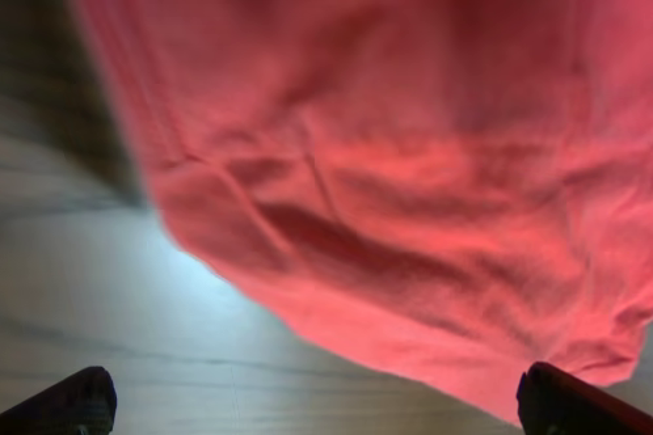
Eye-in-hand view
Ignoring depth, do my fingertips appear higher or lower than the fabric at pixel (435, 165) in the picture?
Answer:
The fingertips are lower in the picture.
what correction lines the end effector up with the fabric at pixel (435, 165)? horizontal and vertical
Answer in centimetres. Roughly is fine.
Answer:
Approximately 4 cm right and 3 cm up.
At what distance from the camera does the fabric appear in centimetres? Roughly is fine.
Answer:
The camera is 13 cm from the fabric.
